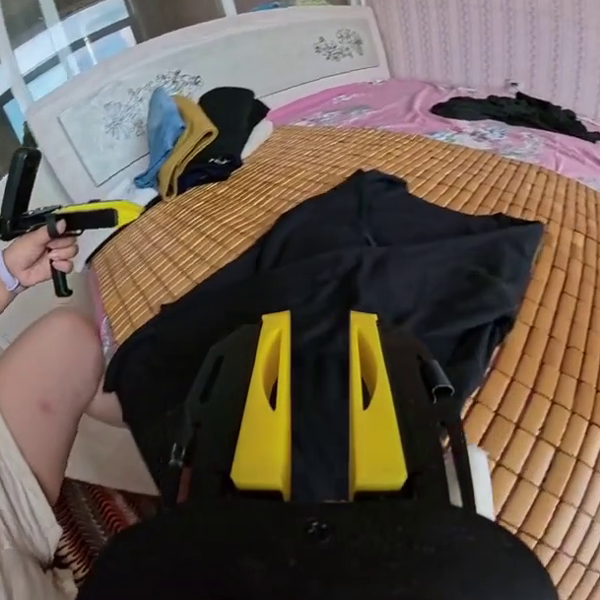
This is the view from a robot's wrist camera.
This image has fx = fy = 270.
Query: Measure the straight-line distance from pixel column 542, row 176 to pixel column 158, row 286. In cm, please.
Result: 84.4 centimeters
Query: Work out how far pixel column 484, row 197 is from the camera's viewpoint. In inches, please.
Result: 16.8 inches
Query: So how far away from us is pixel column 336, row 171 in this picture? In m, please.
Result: 0.597 meters
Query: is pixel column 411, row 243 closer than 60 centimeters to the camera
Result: Yes
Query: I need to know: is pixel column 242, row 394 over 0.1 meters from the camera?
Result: No
